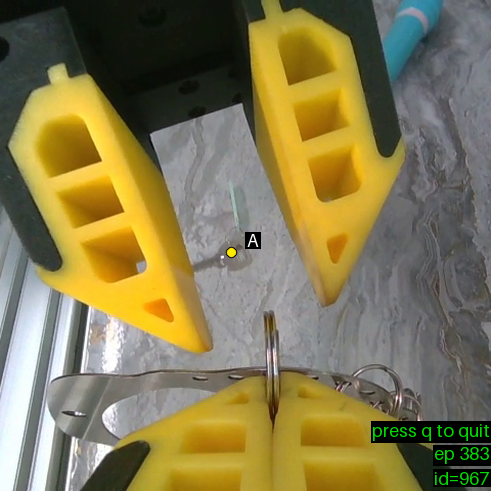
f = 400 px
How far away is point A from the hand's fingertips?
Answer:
8.9 inches
